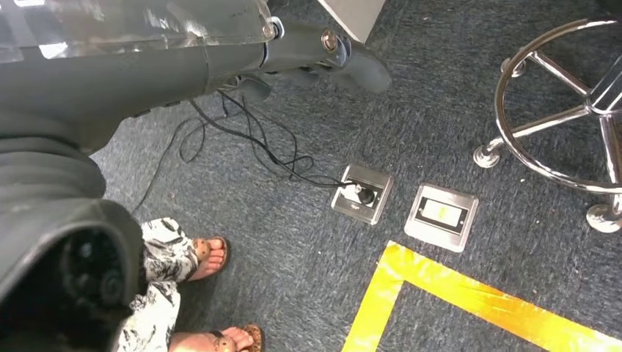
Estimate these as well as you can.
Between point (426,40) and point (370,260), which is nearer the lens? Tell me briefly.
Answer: Of point (370,260) and point (426,40), the shallower in depth is point (370,260).
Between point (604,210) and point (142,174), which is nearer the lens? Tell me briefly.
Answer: Of point (142,174) and point (604,210), the shallower in depth is point (604,210).
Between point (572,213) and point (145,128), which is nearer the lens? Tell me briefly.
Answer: Of point (145,128) and point (572,213), the shallower in depth is point (572,213).
